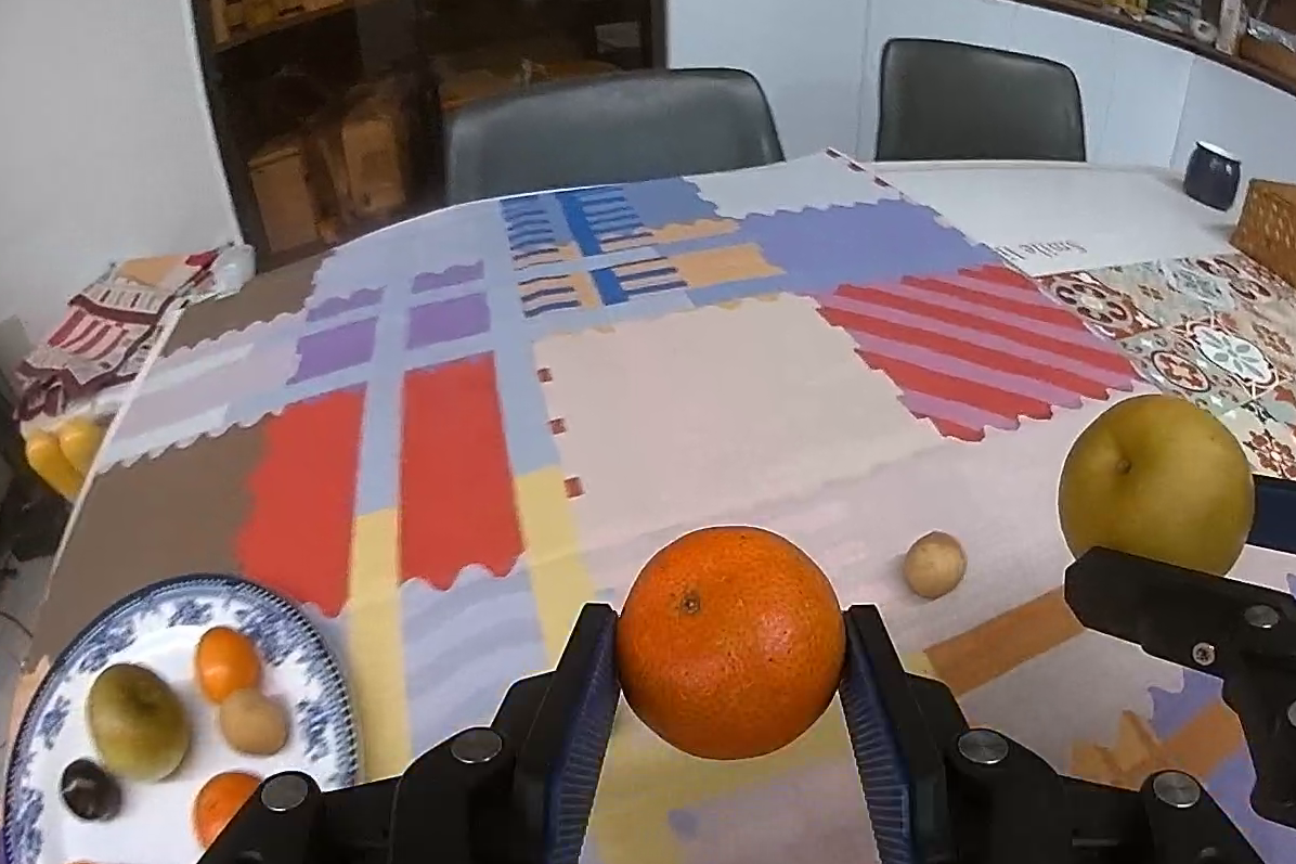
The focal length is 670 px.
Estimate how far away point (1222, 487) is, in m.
0.119
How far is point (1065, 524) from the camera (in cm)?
15.1
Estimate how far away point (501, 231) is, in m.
0.549
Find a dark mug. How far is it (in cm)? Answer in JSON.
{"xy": [1212, 175], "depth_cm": 71.9}
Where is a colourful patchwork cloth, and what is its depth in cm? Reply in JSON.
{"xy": [714, 388], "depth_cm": 37.3}
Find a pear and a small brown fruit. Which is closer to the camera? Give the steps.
Pear: at (1155, 486), depth ≈ 12.7 cm
Small brown fruit: at (933, 565), depth ≈ 25.5 cm
Comparison: 12.7 < 25.5
Closer: pear
